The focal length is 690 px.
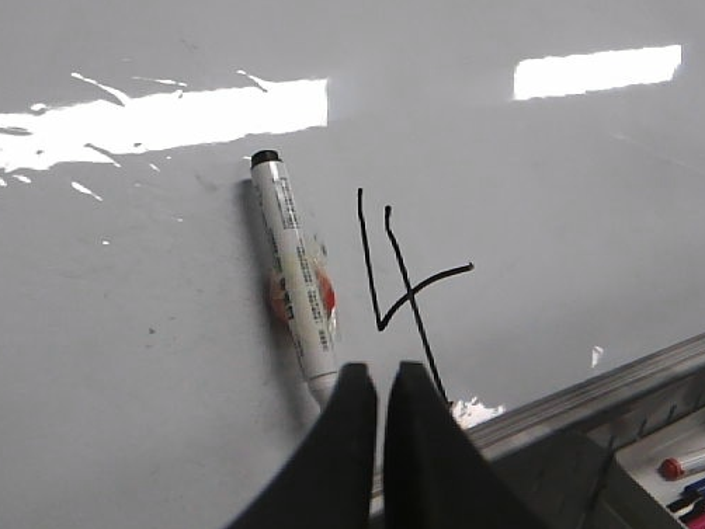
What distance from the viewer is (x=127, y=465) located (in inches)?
11.01

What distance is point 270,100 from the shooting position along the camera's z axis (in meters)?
0.347

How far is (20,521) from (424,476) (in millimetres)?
229

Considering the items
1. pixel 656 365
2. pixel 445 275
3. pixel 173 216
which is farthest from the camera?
pixel 656 365

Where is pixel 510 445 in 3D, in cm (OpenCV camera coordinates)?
(7.8, 8.9, 34.8)

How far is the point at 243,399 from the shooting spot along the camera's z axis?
30.5 centimetres

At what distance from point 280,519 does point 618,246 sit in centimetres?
40.2

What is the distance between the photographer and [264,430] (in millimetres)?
305

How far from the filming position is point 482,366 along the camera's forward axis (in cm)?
36.2

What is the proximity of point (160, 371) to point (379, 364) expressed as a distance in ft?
0.333

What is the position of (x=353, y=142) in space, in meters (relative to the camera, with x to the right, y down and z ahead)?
(0.000, -0.065, 0.363)

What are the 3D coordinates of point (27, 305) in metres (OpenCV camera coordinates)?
(-0.125, 0.015, 0.278)

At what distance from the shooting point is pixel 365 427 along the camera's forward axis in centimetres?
9.2

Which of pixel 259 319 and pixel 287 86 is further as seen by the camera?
pixel 287 86

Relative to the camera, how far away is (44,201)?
0.290 metres

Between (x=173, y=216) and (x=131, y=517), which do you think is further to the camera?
(x=173, y=216)

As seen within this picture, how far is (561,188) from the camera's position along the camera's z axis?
42.3 centimetres

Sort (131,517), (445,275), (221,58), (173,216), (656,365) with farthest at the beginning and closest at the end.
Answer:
(656,365) → (445,275) → (221,58) → (173,216) → (131,517)

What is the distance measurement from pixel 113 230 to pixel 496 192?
211mm

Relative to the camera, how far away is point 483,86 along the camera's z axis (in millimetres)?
415

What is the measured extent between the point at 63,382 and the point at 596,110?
36.1cm

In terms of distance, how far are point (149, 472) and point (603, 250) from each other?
0.288 meters

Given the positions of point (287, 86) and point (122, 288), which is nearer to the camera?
point (122, 288)
